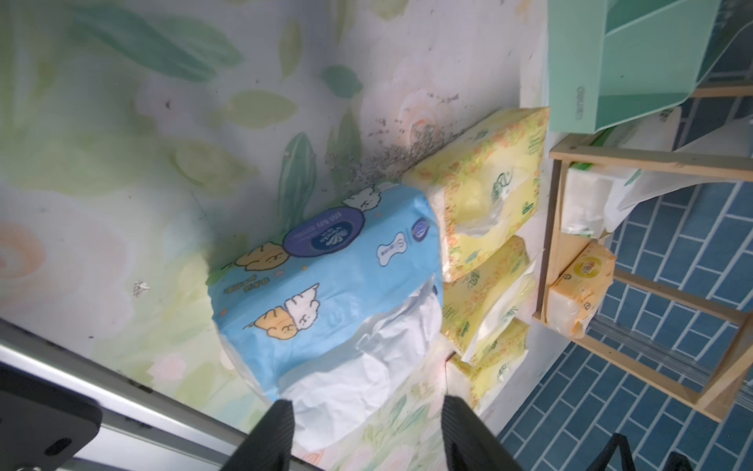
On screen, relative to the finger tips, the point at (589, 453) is lower.
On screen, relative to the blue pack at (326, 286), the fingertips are lower.
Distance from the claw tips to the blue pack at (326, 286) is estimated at 6.1cm.
